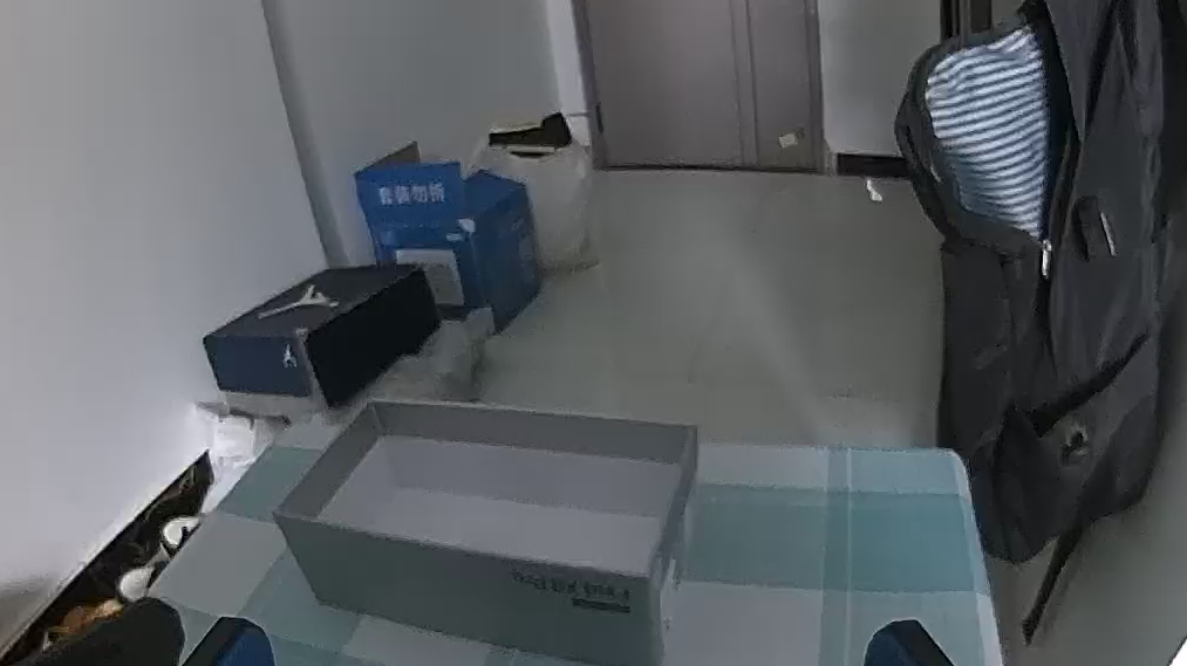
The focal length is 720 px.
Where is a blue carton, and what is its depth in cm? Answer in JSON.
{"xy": [459, 225], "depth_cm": 140.4}
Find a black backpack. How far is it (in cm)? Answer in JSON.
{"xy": [1045, 135], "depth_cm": 37.6}
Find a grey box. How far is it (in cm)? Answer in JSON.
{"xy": [531, 531], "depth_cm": 37.0}
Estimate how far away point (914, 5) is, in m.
1.832
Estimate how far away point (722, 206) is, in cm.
207.0
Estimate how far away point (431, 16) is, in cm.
164.2
